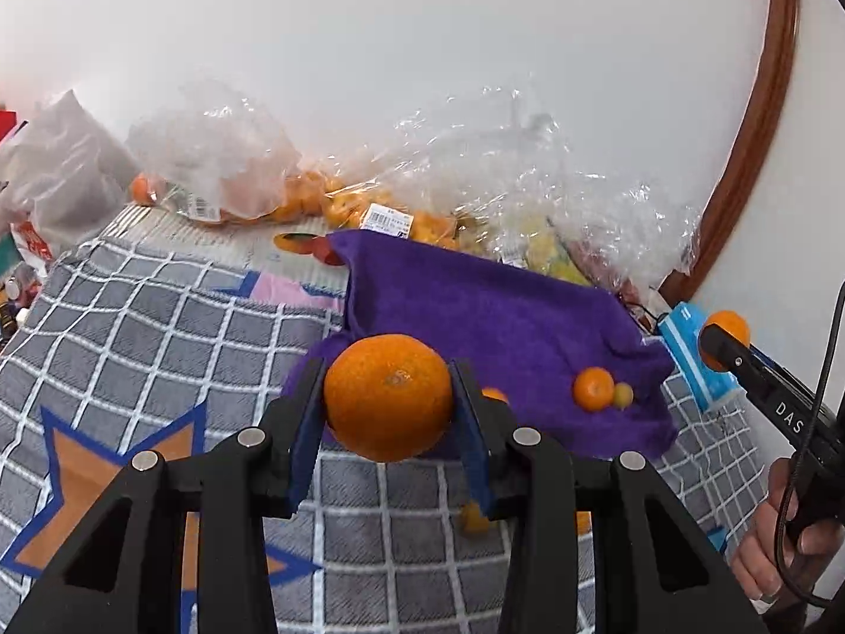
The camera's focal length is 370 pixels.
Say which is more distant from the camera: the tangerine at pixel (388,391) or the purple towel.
purple towel

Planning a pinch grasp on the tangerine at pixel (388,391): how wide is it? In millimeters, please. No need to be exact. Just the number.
36

